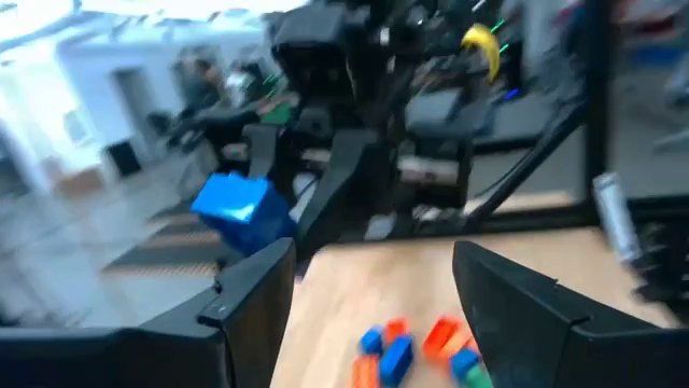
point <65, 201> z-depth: 4467mm
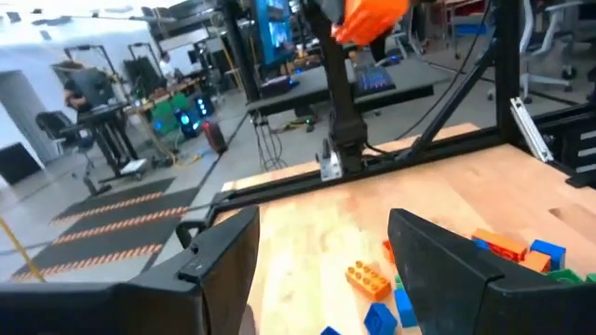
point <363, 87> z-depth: 1276mm
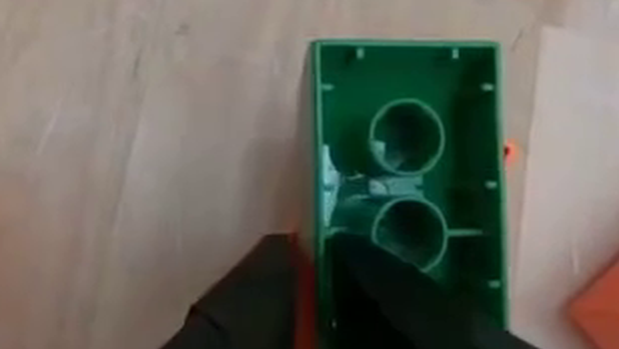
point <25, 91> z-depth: 140mm
